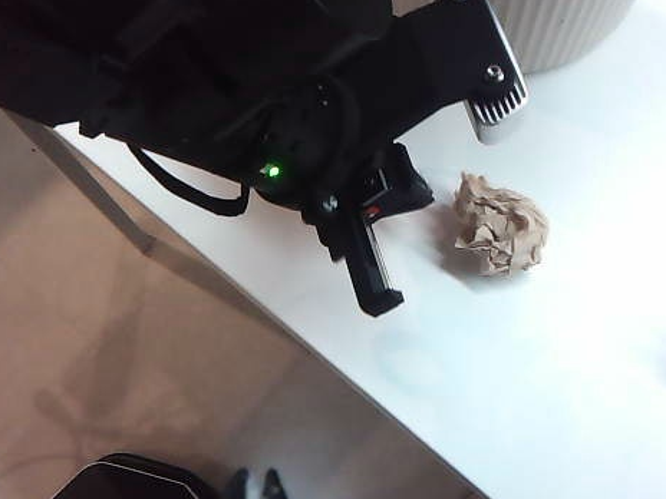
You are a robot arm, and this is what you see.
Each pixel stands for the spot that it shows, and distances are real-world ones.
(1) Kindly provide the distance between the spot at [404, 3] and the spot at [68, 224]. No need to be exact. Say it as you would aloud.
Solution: forty-two inches
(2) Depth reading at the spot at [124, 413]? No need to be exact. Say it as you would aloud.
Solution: forty-five inches
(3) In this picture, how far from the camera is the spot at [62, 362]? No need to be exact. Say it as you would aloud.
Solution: forty-seven inches
